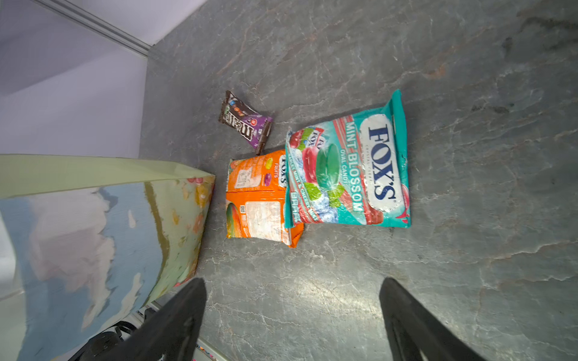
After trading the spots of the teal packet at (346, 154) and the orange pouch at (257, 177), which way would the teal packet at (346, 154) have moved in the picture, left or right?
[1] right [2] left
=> 2
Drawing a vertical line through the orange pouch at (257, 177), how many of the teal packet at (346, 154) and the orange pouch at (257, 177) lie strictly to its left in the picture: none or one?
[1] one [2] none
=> 2
